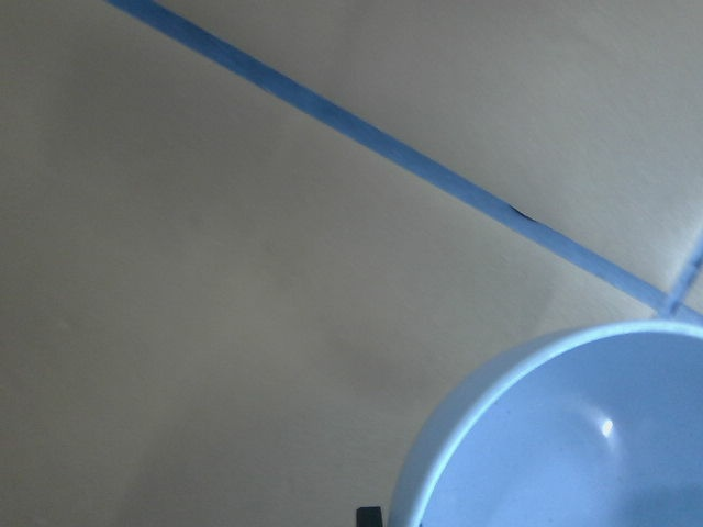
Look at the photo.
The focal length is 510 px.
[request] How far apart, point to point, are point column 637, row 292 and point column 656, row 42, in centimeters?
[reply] 12.3 cm
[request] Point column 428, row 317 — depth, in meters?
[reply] 0.246 m
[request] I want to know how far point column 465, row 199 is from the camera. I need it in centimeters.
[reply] 24.2 cm
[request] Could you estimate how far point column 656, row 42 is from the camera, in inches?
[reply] 9.7 in
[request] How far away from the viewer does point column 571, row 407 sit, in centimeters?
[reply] 20.1 cm
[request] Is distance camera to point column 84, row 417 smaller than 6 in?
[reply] nope
